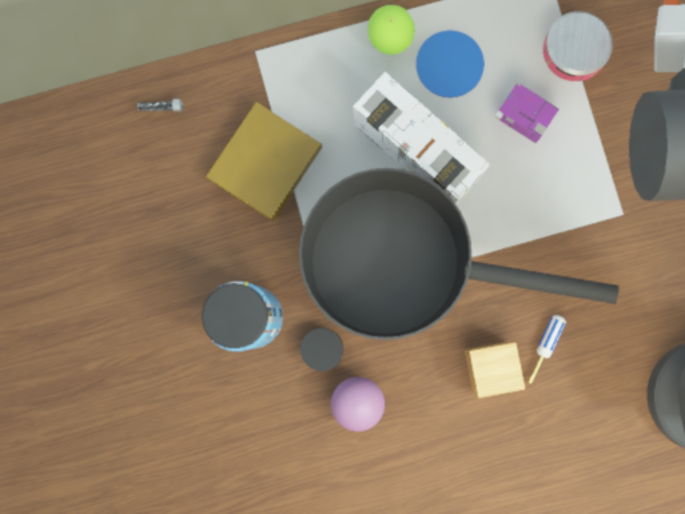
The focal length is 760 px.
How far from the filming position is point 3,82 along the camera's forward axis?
171.0cm

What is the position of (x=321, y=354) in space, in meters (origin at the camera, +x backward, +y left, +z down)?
(-0.968, 0.027, 0.123)

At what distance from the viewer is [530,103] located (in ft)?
3.191

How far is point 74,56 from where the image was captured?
167.9 cm

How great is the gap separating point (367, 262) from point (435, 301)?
10.2 centimetres

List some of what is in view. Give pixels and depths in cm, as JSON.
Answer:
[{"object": "can", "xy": [577, 46], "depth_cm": 97.5}, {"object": "bolt", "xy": [162, 106], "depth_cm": 101.7}, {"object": "block", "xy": [494, 369], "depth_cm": 92.3}, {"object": "ball", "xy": [357, 403], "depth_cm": 91.8}]

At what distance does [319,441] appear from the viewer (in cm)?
98.1

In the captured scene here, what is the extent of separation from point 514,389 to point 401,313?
0.173 m

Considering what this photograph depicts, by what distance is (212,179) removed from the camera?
995mm

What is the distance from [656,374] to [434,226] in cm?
33.8

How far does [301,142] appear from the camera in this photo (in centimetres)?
99.4

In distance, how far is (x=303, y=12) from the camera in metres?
1.762

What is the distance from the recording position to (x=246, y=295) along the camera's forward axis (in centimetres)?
87.7

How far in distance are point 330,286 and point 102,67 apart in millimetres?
1048

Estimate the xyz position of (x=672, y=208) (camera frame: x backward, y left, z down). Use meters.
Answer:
(-0.986, -0.434, -0.063)
